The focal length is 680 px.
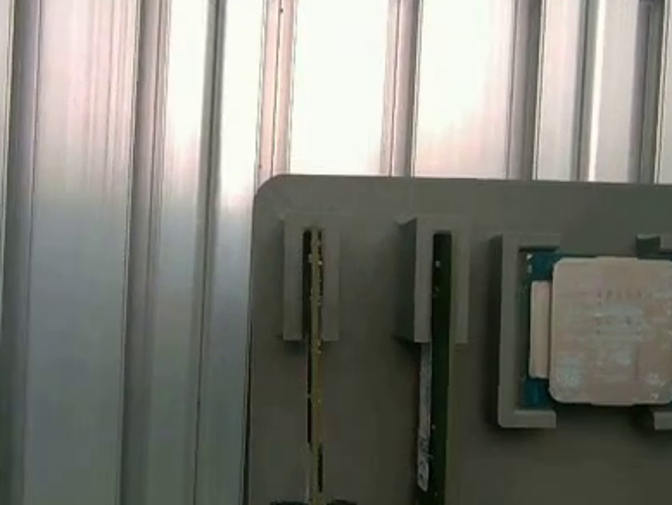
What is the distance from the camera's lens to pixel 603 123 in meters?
0.23

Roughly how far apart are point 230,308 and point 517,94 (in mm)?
116

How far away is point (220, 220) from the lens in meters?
0.22

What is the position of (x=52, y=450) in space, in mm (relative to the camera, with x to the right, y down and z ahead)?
(-91, 63, 207)

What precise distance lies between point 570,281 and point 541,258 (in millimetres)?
10

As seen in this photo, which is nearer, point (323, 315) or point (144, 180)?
point (323, 315)

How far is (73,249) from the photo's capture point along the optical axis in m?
0.21

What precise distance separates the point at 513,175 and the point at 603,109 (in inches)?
1.43

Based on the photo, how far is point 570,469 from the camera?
21.2 centimetres

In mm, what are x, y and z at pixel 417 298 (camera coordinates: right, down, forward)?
(22, 13, 192)

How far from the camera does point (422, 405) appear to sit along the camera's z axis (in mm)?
199

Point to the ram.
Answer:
[316,329]

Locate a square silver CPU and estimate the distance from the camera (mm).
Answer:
[615,329], 203 mm

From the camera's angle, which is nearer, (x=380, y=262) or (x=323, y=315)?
(x=323, y=315)

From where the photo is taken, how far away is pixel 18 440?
0.677 feet

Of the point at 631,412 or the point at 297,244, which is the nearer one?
the point at 297,244

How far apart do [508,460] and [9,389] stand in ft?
0.52

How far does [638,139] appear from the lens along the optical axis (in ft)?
0.76

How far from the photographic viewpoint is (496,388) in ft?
0.67
